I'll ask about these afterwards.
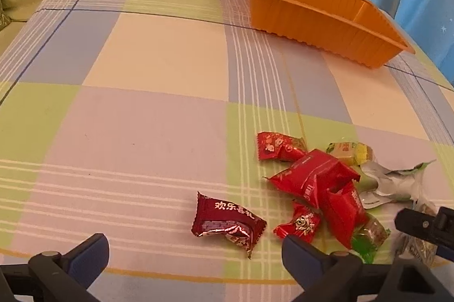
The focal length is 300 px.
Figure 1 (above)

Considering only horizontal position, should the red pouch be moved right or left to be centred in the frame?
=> Left.
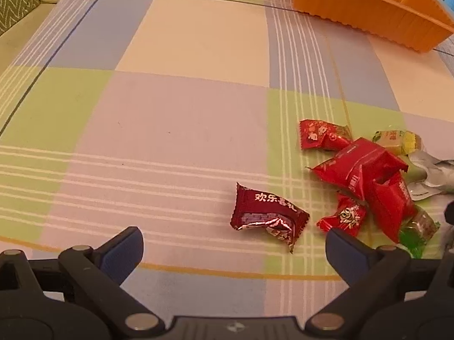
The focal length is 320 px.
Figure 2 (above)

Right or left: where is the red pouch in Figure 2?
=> Right.
